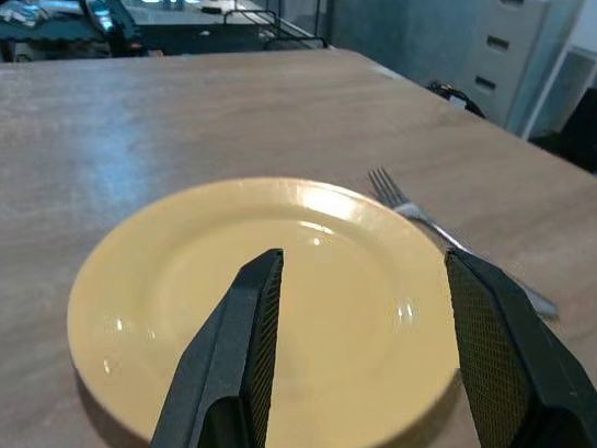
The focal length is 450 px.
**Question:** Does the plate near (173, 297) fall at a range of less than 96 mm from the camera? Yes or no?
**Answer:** No.

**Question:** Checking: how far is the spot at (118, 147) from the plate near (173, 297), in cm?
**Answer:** About 20.6 cm.

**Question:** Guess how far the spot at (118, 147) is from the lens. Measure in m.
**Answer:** About 0.380 m.

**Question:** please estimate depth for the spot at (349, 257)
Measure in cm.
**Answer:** About 26.2 cm.

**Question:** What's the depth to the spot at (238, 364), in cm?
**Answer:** About 7.0 cm.

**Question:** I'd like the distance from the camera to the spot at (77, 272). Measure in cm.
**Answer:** About 24.5 cm.

